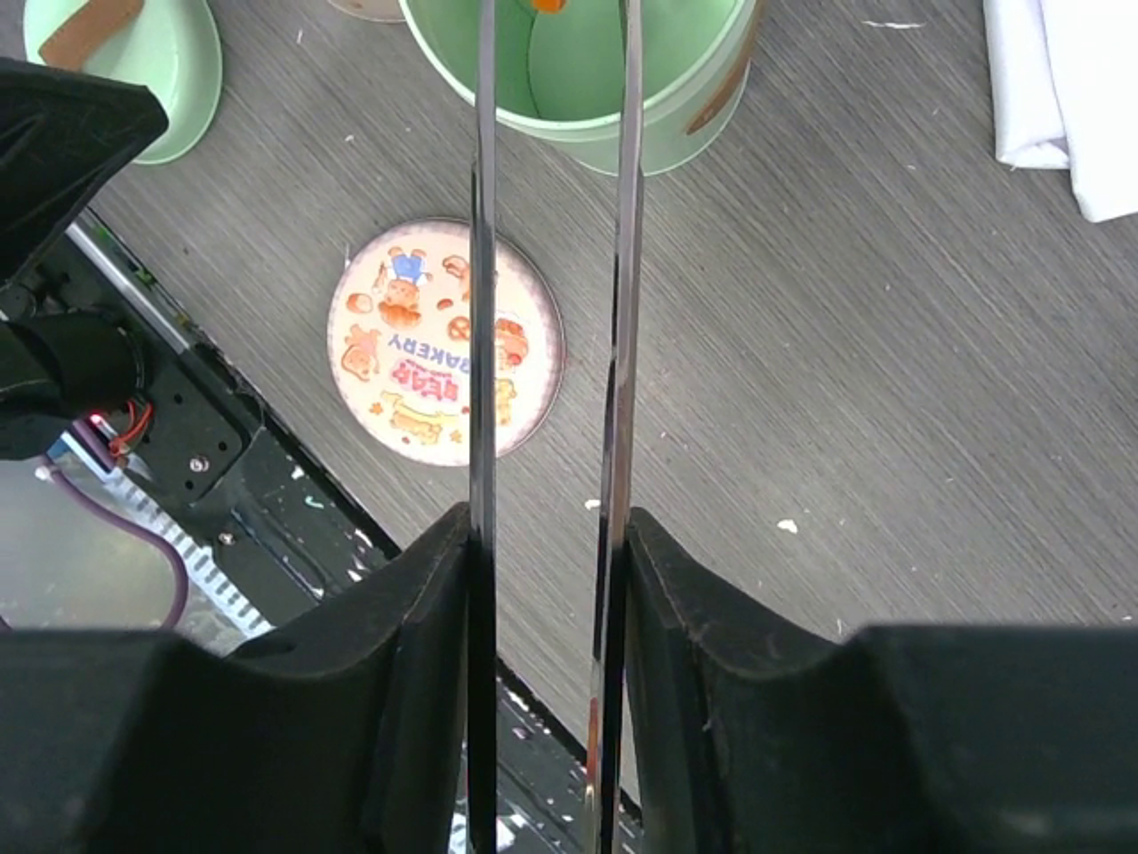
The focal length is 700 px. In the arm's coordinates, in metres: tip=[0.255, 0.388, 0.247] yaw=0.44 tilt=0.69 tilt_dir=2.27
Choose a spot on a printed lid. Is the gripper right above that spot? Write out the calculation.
Printed lid: at (445, 338)
Spot straight below the gripper: (646, 378)
Error right in the image ≈ -0.106 m
Error up in the image ≈ 0.020 m
Image right, in the arm's axes = (cos(yaw), sin(yaw)) = (cos(0.44), sin(0.44)) = (0.905, 0.426)
Image up, in the arm's axes = (-sin(yaw), cos(yaw)) = (-0.426, 0.905)
Move = error right × image right + error up × image up = -0.106 × (0.905, 0.426) + 0.020 × (-0.426, 0.905) = (-0.104, -0.027) m
Goal = tip + move = (0.255, 0.388) + (-0.104, -0.027) = (0.151, 0.361) m
Length of the move = √((-0.104)² + (-0.027)²) = 0.107 m
Lined up (within 0.02 m)? 0.107 ≥ 0.02, so no
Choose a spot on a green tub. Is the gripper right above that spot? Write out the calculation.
Green tub: at (587, 98)
Spot straight below the gripper: (646, 378)
Error right in the image ≈ -0.030 m
Error up in the image ≈ 0.138 m
Image right, in the arm's axes = (cos(yaw), sin(yaw)) = (cos(0.44), sin(0.44)) = (0.905, 0.426)
Image up, in the arm's axes = (-sin(yaw), cos(yaw)) = (-0.426, 0.905)
Move = error right × image right + error up × image up = -0.030 × (0.905, 0.426) + 0.138 × (-0.426, 0.905) = (-0.086, 0.112) m
Goal = tip + move = (0.255, 0.388) + (-0.086, 0.112) = (0.169, 0.500) m
Length of the move = √((-0.086)² + 0.112²) = 0.141 m
Lined up (within 0.02 m)? 0.141 ≥ 0.02, so no
